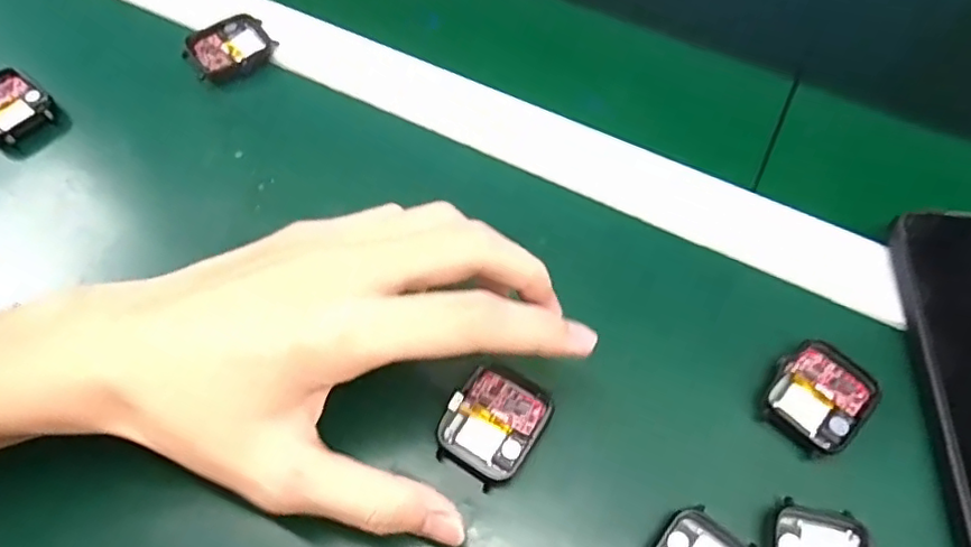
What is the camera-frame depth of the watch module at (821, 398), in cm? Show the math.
Opposite edges: (777, 363), (860, 429)
Physical size across the line of sight: about 4.5 cm
Size in pixels = sqrt((860 - 777)^2 + (429 - 363)^2) = 106 px
Focal length: about 640 px
Depth = focal length * physical size / size in pixels = 640 * 4.5 / 106 = 27.2 cm
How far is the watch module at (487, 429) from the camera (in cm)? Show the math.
Opposite edges: (526, 377), (464, 469)
Physical size across the line of sight: about 4.6 cm
Size in pixels = sqrt((526 - 464)^2 + (469 - 377)^2) = 111 px
Depth = focal length * physical size / size in pixels = 640 * 4.6 / 111 = 26.5 cm
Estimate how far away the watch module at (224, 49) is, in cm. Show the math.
Opposite edges: (199, 77), (278, 43)
Physical size across the line of sight: about 4.9 cm
Size in pixels = sqrt((278 - 199)^2 + (77 - 43)^2) = 86 px
Depth = focal length * physical size / size in pixels = 640 * 4.9 / 86 = 36.5 cm
